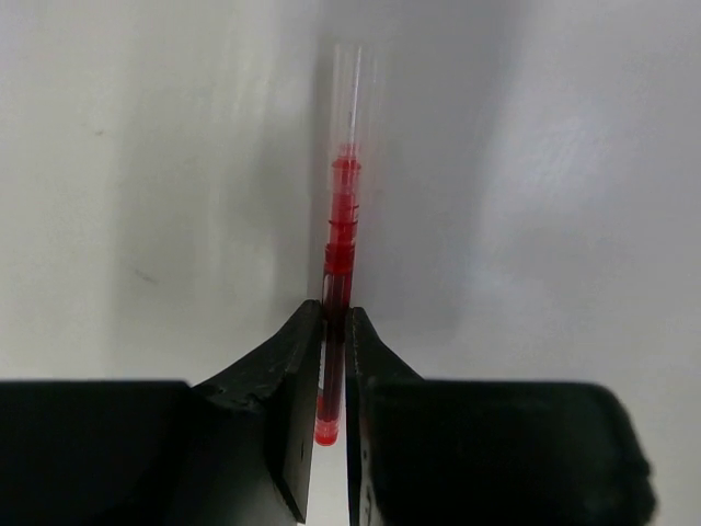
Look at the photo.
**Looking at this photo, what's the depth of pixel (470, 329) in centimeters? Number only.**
15.9

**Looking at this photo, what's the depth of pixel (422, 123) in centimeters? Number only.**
13.0

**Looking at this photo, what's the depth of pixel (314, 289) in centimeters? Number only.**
15.4

